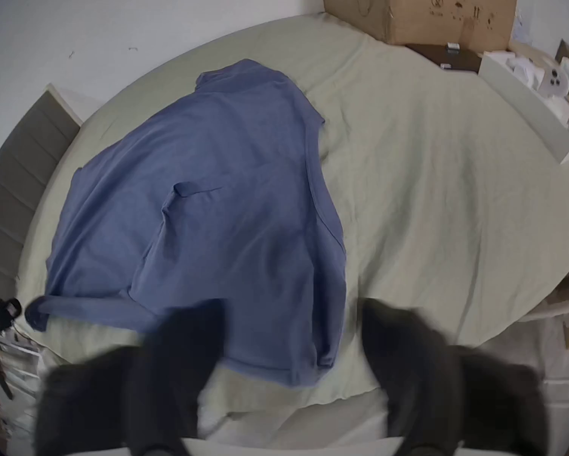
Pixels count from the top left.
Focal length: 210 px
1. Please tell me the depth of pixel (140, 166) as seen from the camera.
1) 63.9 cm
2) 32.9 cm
2
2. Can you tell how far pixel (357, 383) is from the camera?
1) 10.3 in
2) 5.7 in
2
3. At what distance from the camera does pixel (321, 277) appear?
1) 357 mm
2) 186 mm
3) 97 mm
2
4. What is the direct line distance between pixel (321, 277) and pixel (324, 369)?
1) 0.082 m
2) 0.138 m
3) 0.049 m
1
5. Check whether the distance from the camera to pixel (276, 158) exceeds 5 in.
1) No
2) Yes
2
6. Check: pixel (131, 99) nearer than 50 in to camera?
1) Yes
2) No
1
